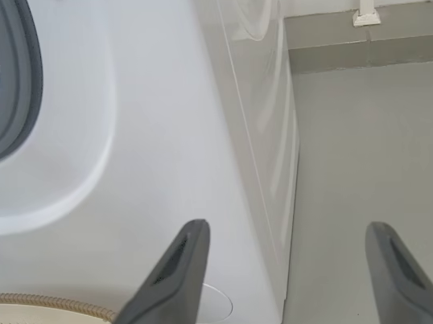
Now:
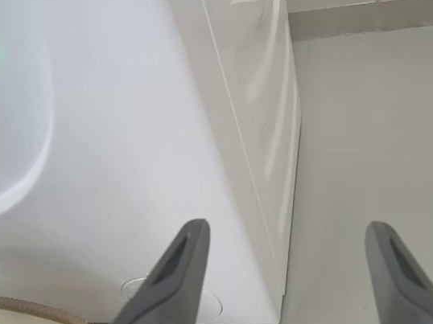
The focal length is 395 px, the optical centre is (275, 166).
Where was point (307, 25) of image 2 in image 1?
[305, 60]
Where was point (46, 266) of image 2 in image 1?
[82, 269]
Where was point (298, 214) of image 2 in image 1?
[298, 229]
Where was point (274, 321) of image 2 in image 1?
[277, 321]
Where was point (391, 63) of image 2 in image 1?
[382, 95]
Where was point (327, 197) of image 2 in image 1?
[324, 215]
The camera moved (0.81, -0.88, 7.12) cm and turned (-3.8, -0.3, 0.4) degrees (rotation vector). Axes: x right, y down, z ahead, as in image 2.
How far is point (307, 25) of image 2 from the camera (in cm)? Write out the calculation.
Same point in image 1: (305, 60)
Lens distortion: small
Corrected for the turn = (305, 60) rotated by (3.8, 0.3, -0.4) degrees = (307, 31)
Shift in y = 31 − 25 = 6 px, too small to triangulate
Depth ≈ 88.4 cm
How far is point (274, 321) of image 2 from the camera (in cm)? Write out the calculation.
Same point in image 1: (277, 321)
Lens distortion: small
Corrected for the turn = (277, 321) rotated by (3.8, 0.3, -0.4) degrees = (280, 291)
Shift in y = 291 − 321 = -30 px
Pixels from centre = 291 − 166 = 125 px
Depth = (focal length × move down − pixels from centre × move ahead) ÷ shift = (395 × (-0.88) − 125 × 7.12) ÷ (-30) = (-347.6 − 890) ÷ (-30) = -1237.6 ÷ (-30) = 41.3 cm
